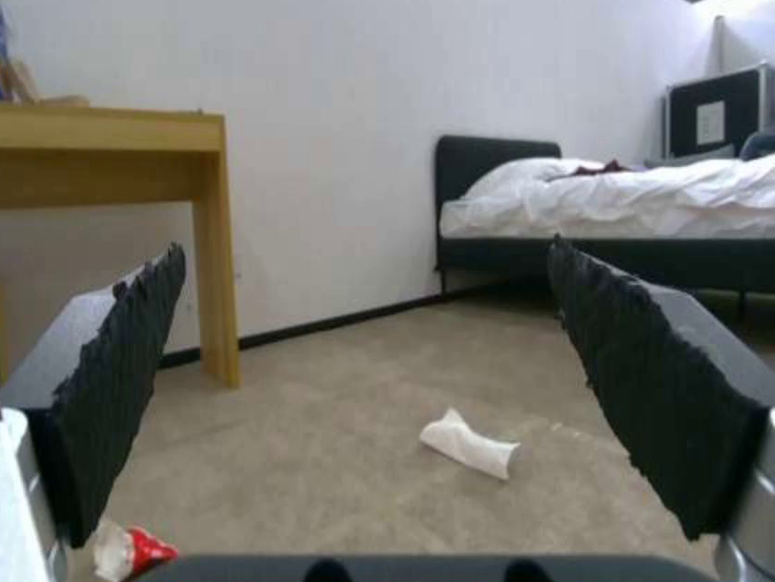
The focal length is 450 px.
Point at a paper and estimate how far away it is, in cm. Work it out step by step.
Location: (451, 436)
Opposite edges: (431, 422), (509, 463)
Size in pixels = √((509 - 431)² + (463 - 422)²) = 88 px
Physical size ≈ 22.1 cm
Depth = focal length · physical size / size in pixels = 450 · 22.1 / 88 = 113.0 cm
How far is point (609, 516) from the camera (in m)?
0.877
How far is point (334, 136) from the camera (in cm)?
247.9
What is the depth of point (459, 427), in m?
1.141
